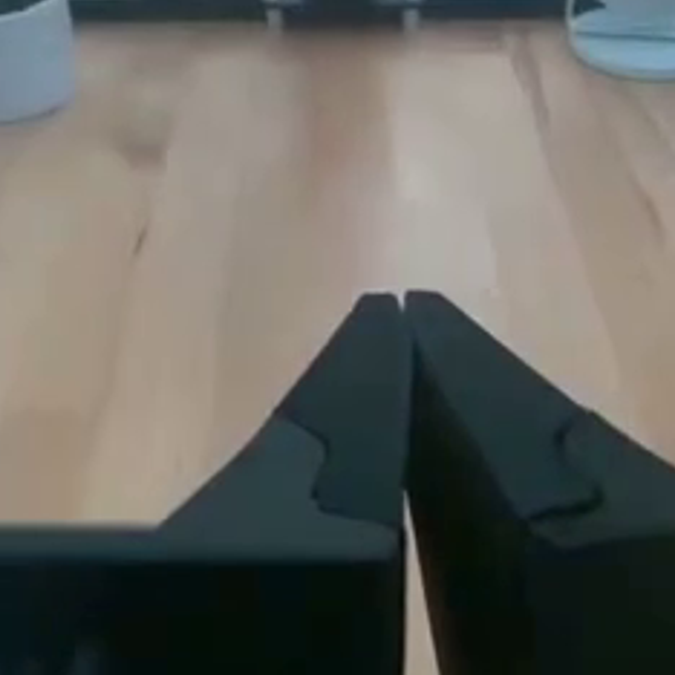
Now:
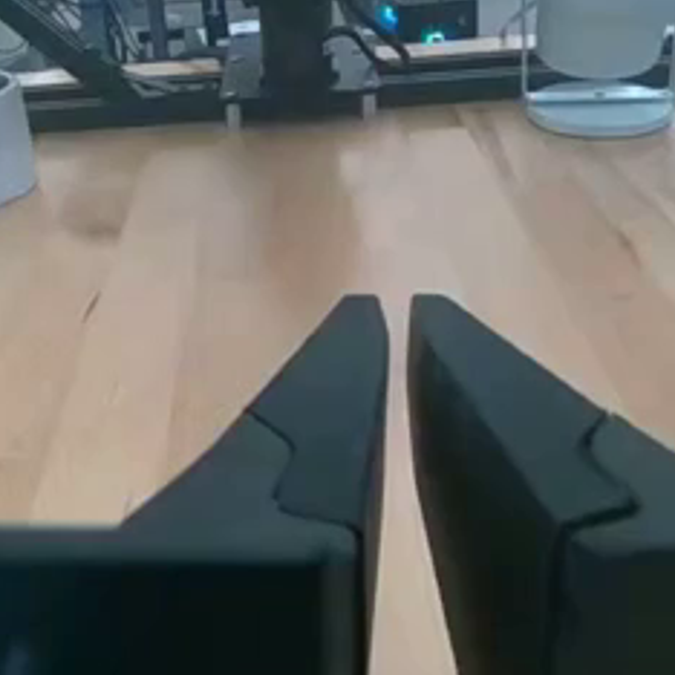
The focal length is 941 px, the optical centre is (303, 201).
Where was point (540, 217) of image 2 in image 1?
[571, 173]
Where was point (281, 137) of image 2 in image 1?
[321, 46]
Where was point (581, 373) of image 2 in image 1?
[595, 361]
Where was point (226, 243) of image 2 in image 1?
[266, 178]
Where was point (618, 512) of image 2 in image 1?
on the gripper
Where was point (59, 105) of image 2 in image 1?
out of view
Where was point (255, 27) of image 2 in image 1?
out of view
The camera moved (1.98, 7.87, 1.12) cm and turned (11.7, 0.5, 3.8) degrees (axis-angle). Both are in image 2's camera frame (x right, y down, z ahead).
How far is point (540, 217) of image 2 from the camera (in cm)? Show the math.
Same point in image 1: (571, 173)
Lens distortion: small
Corrected for the turn = (571, 173) rotated by (-11.7, -0.5, -3.8) degrees = (570, 349)
Shift in y = 349 - 217 = 132 px
Pixels from centre = 349 - 201 = 148 px
Depth = (focal length * move down - pixels from centre * move ahead) / shift = (941 * 7.87 - 148 * 1.12) / 132 = (7405.67 - 165.76) / 132 = 7239.91 / 132 = 54.8 cm
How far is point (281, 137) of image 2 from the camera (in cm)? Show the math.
Same point in image 1: (321, 46)
Lens distortion: small
Corrected for the turn = (321, 46) rotated by (-11.7, -0.5, -3.8) degrees = (309, 239)
Shift in y = 239 - 137 = 102 px
Pixels from centre = 239 - 201 = 38 px
Depth = (focal length * move down - pixels from centre * move ahead) / shift = (941 * 7.87 - 38 * 1.12) / 102 = (7405.67 - 42.56) / 102 = 7363.11 / 102 = 72.2 cm
